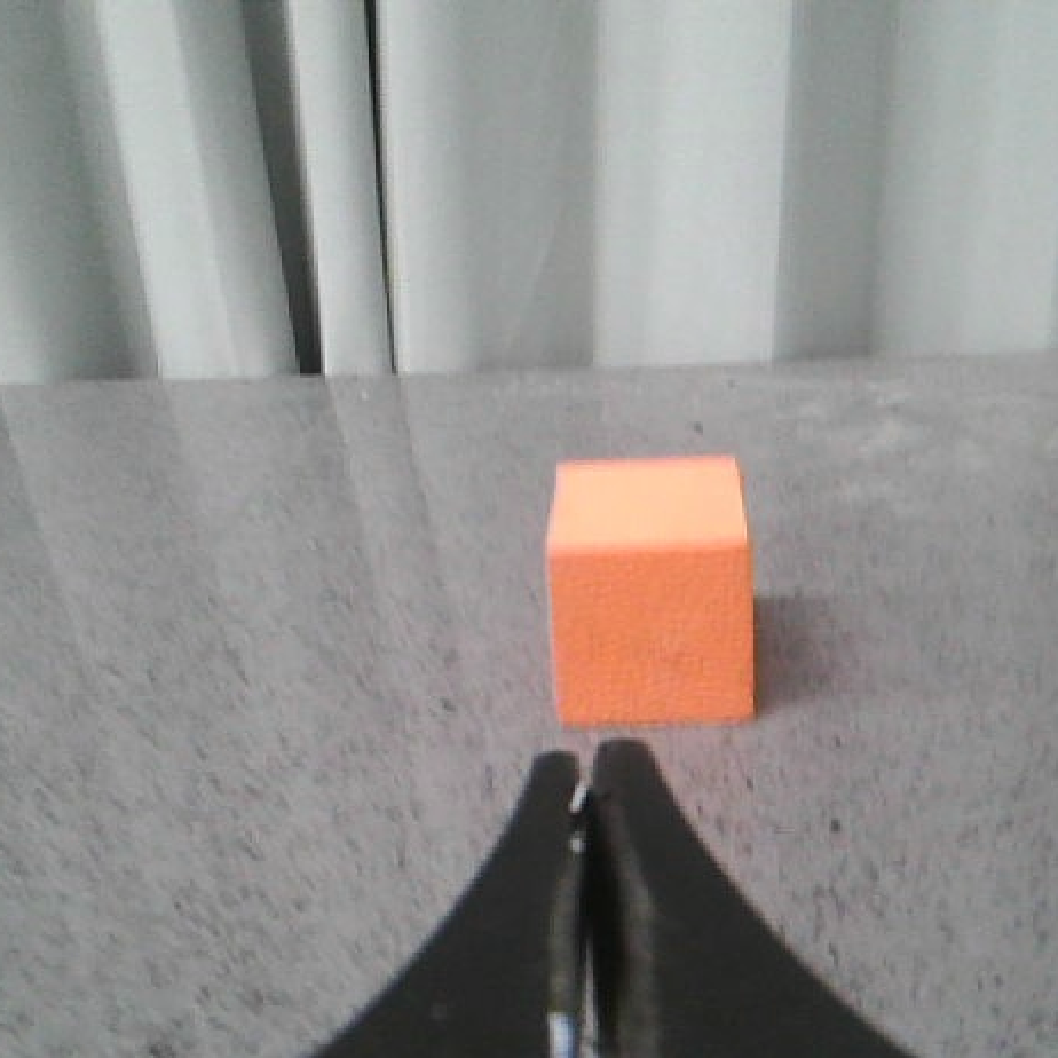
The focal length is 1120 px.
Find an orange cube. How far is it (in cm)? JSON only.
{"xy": [651, 601], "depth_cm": 32.4}
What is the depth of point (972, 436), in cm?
54.6
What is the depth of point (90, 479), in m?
0.556
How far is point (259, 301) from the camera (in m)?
0.681
